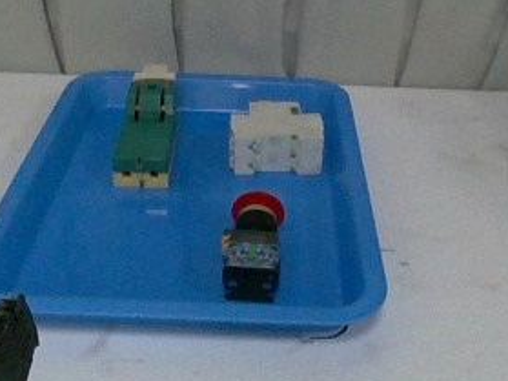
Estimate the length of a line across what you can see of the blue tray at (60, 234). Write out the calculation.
True size ≈ 26.0 cm
Edge pixels: (7, 190), (373, 212)
Size in pixels = √((373 - 7)² + (212 - 190)²) = 367 px
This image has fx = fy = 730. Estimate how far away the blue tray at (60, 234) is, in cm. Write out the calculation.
Depth = focal length · true size / size in pixels = 730 · 26.0 / 367 = 51.7 cm
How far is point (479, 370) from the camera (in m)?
0.433
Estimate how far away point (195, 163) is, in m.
0.615
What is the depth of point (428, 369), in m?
0.433
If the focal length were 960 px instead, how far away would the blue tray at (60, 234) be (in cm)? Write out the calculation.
Depth = focal length · true size / size in pixels = 960 · 26.0 / 367 = 68.0 cm
